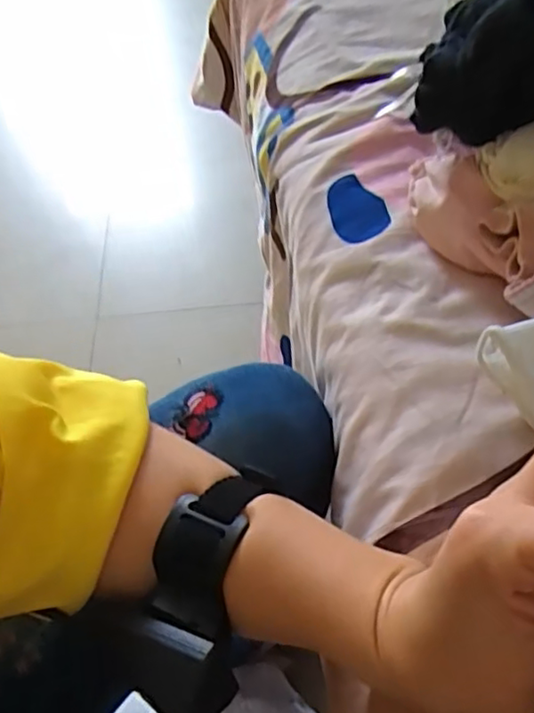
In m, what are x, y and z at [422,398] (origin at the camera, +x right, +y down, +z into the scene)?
(0.087, 0.023, 0.339)

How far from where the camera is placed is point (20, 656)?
1.229 ft

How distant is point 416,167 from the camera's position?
41.1 centimetres

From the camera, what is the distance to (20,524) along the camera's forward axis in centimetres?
28.7

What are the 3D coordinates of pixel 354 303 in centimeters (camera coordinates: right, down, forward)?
(5.7, -3.3, 39.4)

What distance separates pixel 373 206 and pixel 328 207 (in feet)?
0.105

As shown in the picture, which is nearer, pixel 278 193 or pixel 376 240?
pixel 376 240

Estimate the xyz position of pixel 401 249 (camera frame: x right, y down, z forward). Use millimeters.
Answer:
(89, -69, 402)

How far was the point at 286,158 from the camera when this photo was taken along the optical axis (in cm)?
51.2

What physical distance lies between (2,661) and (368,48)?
0.529 meters

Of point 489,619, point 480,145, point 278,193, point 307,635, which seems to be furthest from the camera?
point 278,193

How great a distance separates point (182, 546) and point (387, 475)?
11.3 cm

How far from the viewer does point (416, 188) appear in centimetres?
40.6

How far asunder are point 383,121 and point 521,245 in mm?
180

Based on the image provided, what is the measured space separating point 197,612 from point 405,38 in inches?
19.38

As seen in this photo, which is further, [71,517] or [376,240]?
[376,240]

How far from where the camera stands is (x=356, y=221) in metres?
0.429

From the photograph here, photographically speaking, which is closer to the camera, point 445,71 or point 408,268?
point 445,71

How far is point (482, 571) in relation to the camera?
179 mm

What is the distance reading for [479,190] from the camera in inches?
14.75

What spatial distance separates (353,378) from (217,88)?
25.74 inches

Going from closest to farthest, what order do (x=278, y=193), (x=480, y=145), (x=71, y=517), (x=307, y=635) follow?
(x=307, y=635)
(x=71, y=517)
(x=480, y=145)
(x=278, y=193)

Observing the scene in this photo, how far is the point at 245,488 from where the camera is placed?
0.969 ft
